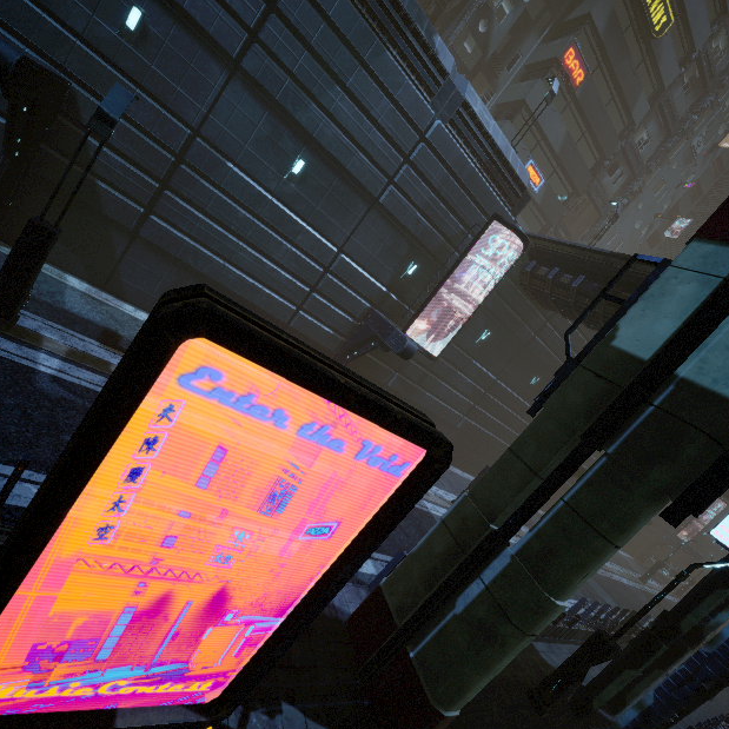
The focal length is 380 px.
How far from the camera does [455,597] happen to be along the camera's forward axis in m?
6.14

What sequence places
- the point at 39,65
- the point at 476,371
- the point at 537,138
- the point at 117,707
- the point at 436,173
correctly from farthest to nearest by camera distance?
the point at 537,138
the point at 476,371
the point at 436,173
the point at 39,65
the point at 117,707

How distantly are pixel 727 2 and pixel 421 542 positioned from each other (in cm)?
4245

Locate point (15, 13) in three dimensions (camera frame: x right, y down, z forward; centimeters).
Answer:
(-855, -860, 918)

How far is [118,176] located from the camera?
11287mm

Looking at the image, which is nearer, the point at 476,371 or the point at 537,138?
the point at 476,371

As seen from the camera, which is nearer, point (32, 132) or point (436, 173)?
point (32, 132)

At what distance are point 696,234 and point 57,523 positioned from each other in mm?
8316

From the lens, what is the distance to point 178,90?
1108cm

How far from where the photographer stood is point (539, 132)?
2634cm

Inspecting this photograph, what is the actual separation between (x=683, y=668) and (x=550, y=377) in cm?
1637

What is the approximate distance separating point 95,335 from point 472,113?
15348 millimetres

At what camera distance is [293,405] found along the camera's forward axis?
49.7 feet

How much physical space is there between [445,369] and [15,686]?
721 inches

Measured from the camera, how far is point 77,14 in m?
9.70

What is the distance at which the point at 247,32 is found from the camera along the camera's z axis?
11.1 m

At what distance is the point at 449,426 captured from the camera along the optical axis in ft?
72.7

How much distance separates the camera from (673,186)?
121 ft

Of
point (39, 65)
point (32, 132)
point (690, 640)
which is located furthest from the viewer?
point (690, 640)

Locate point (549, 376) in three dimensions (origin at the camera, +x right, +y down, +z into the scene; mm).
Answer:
(11390, 738, 23381)

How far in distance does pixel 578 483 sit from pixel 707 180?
52.4 meters

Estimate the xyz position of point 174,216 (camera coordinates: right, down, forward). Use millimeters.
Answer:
(-6207, -4846, 12274)
